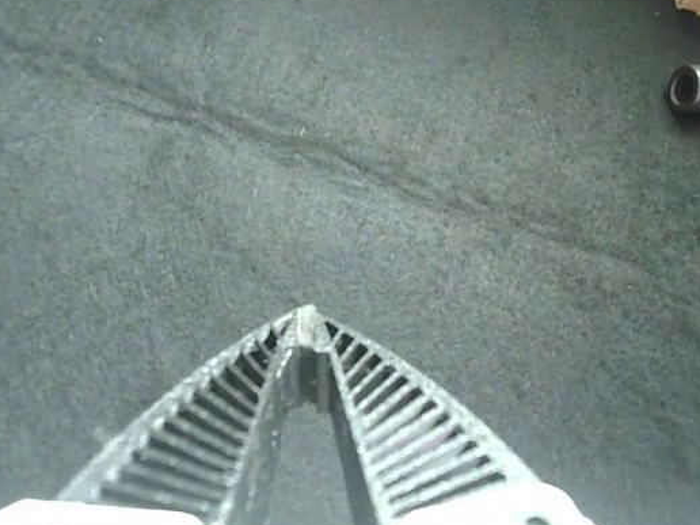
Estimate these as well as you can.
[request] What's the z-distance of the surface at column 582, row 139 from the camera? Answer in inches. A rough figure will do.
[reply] 8in
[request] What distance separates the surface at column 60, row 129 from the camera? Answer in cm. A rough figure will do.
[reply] 18cm
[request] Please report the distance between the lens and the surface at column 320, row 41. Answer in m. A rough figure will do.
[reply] 0.20m
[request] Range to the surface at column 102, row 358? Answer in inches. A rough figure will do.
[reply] 6in
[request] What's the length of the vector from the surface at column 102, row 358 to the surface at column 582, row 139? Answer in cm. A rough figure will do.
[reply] 17cm
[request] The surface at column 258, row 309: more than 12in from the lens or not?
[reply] No
